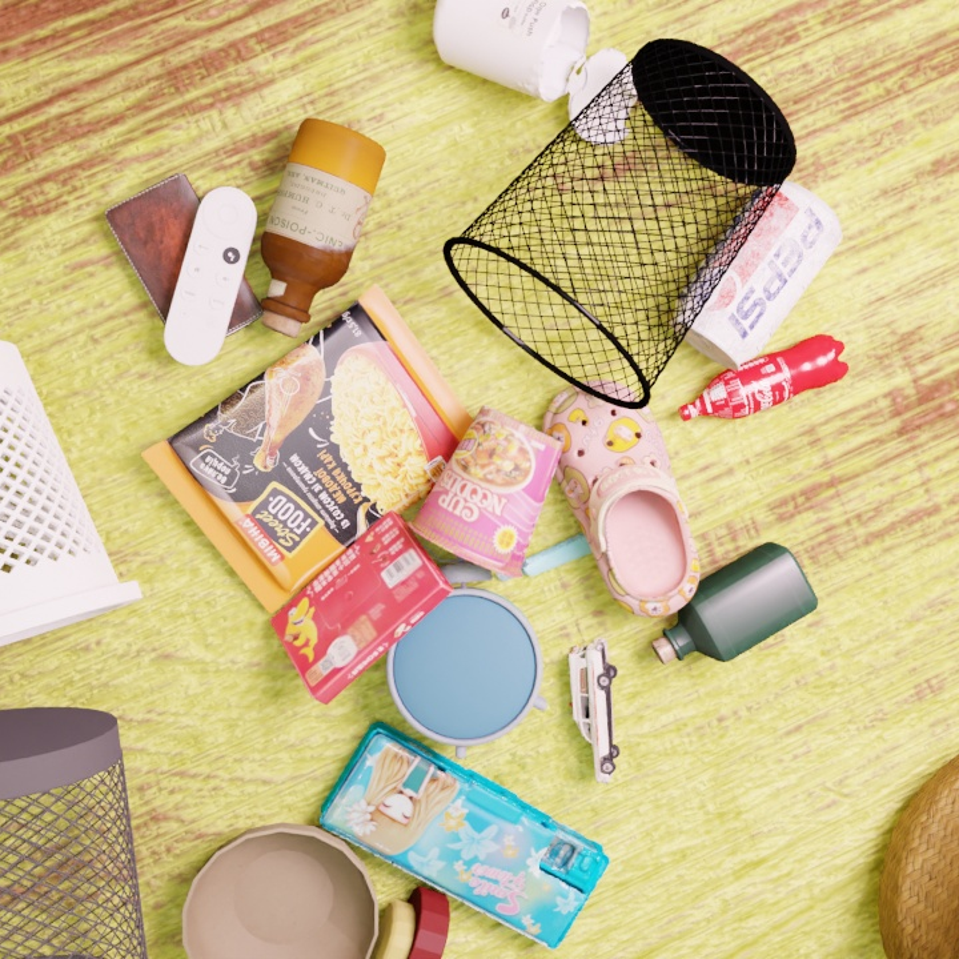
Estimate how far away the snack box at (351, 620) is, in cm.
93.8
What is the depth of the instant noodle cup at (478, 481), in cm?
93.5
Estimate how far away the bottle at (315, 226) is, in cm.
91.7
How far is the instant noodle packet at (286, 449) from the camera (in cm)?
94.9
